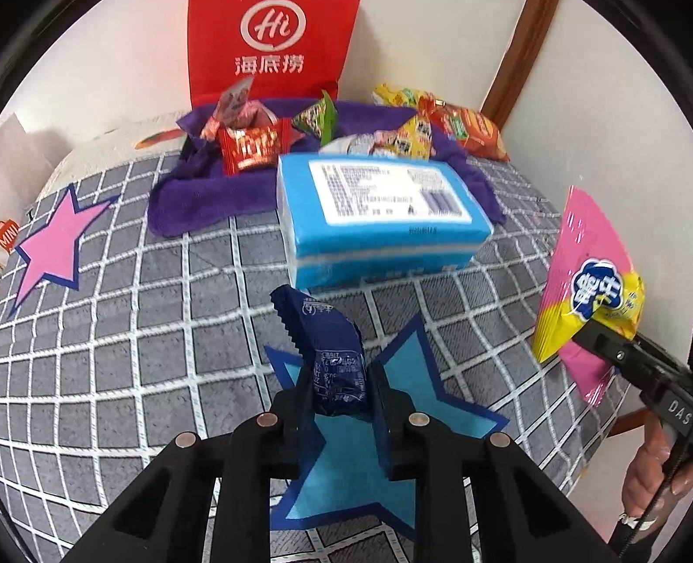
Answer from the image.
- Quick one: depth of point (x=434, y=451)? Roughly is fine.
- 0.06 metres.
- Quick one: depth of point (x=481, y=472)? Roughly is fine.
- 0.06 metres.
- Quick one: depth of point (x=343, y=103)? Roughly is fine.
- 0.34 metres.
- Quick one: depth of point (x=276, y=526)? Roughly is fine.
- 0.09 metres.
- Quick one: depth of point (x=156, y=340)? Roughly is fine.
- 0.14 metres.
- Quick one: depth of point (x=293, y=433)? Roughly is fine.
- 0.07 metres.
